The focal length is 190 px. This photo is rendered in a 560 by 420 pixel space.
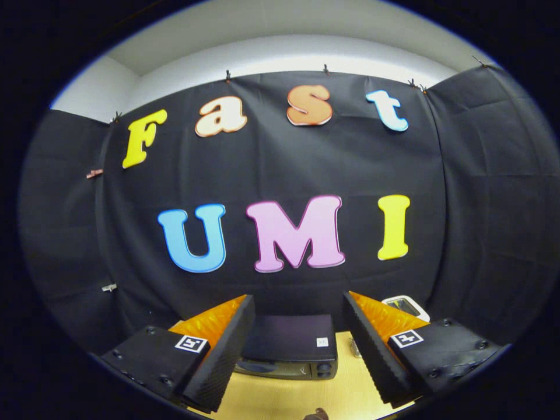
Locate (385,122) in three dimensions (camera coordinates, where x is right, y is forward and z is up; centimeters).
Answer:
(47.9, 68.5, 47.6)

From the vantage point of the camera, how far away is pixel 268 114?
709mm

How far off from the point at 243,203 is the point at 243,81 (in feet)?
2.31

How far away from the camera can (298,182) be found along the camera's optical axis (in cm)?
71.4

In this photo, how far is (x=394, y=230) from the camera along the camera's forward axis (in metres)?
0.69

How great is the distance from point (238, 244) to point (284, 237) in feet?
0.62

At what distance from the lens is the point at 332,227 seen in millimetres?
702

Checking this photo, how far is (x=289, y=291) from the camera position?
28.39 inches

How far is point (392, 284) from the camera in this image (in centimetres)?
69.4

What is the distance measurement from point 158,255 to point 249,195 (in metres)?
0.57

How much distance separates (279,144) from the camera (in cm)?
70.9

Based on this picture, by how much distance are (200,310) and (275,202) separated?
28.25 inches

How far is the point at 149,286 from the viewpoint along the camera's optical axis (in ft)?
2.46

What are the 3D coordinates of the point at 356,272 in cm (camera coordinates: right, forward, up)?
(31.5, 70.4, -30.1)

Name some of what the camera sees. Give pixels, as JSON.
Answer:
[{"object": "desk", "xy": [293, 396]}, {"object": "toaster oven", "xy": [290, 346]}]
